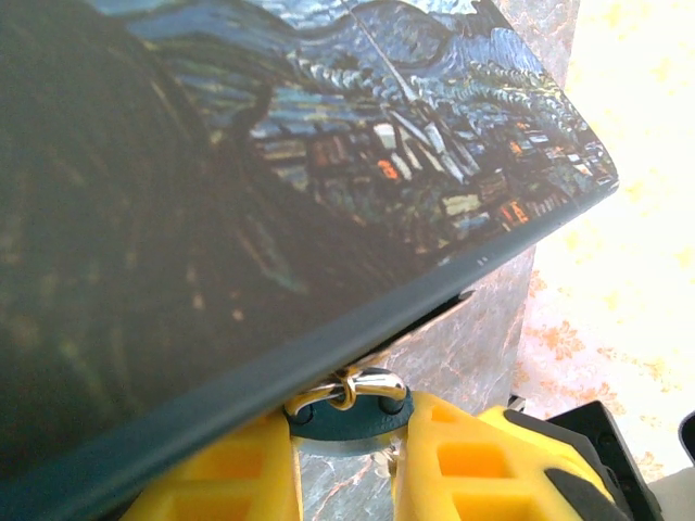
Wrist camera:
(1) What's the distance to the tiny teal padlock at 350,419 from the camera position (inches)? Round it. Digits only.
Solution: 3
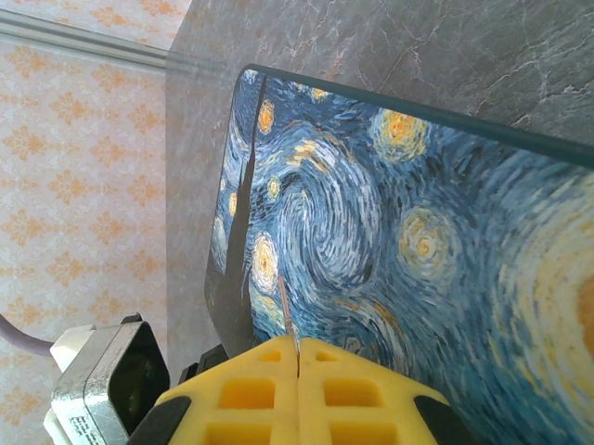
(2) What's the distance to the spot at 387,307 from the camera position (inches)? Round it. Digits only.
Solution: 3
